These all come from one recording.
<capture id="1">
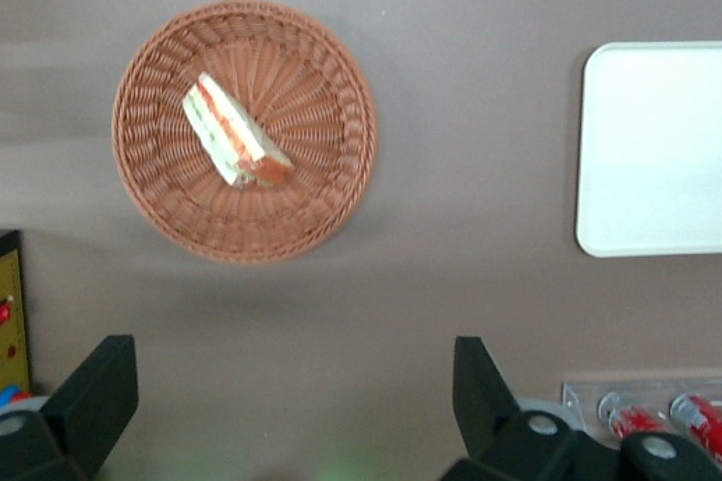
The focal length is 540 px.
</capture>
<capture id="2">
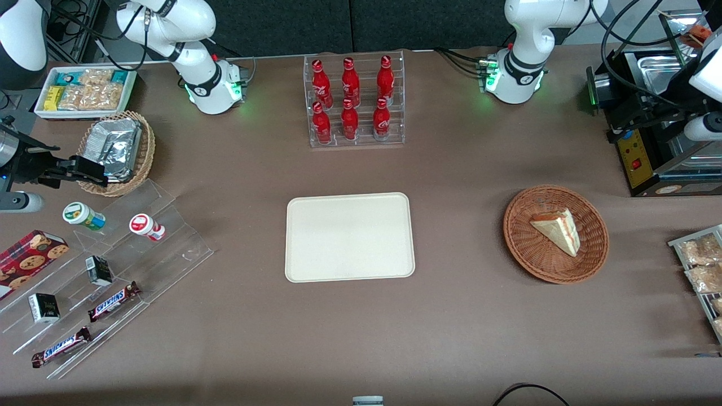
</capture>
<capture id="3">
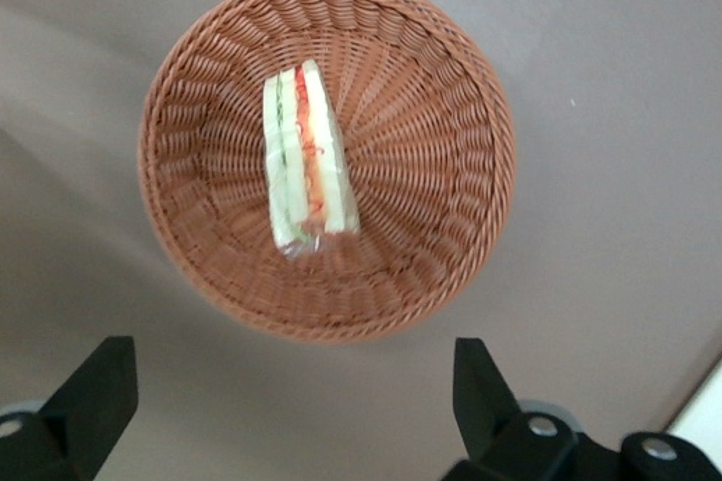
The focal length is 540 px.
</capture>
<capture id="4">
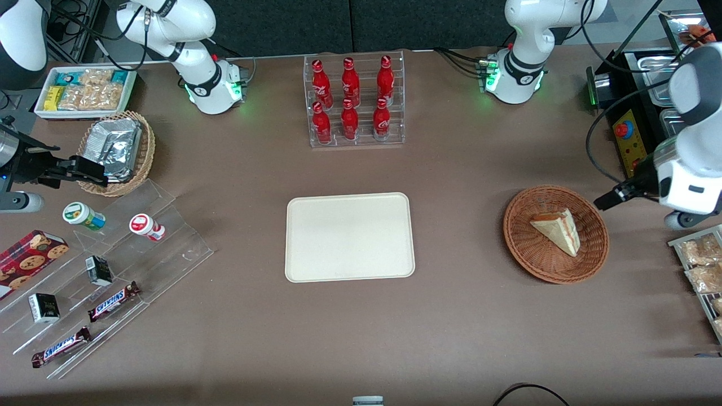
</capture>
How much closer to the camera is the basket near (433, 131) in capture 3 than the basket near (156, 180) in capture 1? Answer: 18 cm
